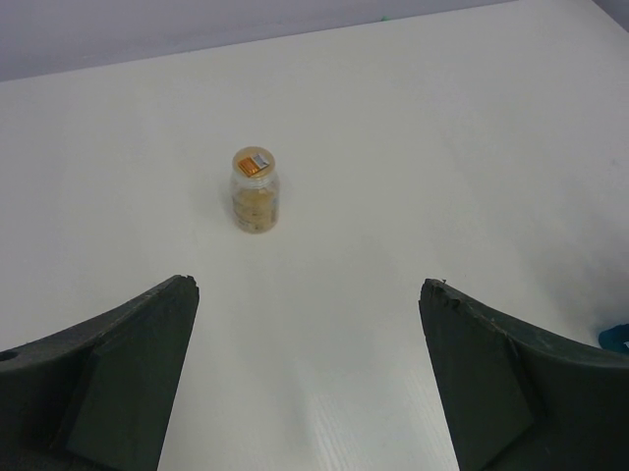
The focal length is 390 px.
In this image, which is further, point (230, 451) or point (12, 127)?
point (12, 127)

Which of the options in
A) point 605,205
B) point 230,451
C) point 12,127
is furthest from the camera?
point 605,205

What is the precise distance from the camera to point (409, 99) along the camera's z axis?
55.4 cm

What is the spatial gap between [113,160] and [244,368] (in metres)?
0.29

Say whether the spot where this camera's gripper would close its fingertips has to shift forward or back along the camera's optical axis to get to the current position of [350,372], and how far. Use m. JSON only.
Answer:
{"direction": "forward", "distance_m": 0.219}

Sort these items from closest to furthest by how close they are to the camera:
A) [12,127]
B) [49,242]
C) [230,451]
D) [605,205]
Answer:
[230,451] < [49,242] < [12,127] < [605,205]

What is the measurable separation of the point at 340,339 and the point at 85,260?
0.890ft

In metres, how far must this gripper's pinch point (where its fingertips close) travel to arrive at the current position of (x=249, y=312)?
0.25

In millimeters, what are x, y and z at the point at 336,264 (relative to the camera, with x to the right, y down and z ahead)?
(23, 29, 419)

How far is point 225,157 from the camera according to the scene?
0.47 m

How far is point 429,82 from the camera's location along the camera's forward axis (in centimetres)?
57.7

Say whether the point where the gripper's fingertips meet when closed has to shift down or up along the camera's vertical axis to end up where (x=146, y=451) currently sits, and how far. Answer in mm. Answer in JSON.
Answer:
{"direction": "down", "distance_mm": 41}

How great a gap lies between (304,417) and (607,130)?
60.1 centimetres

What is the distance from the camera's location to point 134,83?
51.3 centimetres

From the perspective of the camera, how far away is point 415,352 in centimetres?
38.4

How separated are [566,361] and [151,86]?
56.5 centimetres

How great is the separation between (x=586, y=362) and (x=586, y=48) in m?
0.82

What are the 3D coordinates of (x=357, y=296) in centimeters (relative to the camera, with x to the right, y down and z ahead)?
(4.4, 6.2, 40.4)

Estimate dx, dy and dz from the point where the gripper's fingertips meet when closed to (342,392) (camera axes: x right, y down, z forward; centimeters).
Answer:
(2.9, 12.6, 21.0)

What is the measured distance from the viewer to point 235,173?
355mm

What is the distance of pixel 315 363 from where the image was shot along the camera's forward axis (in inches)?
14.49

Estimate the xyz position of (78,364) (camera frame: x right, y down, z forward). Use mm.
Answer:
(-46, 25, 74)

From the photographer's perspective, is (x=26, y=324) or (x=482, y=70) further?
(x=482, y=70)

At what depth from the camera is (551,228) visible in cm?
47.6

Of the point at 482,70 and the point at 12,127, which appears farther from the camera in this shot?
the point at 482,70

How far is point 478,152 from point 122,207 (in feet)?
1.49

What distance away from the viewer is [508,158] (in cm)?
52.3
